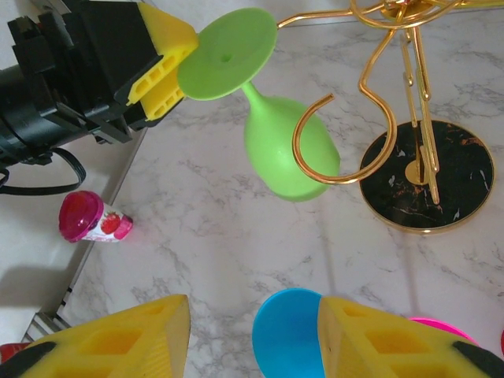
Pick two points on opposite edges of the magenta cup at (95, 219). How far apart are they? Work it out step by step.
Real span ~ 9.1 cm
Edge pixels: (95, 193), (96, 240)
Span in the image = sqrt((96 - 95)**2 + (240 - 193)**2) = 47 px
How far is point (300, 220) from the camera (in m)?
0.47
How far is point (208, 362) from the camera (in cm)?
45.9
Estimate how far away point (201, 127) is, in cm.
63.9
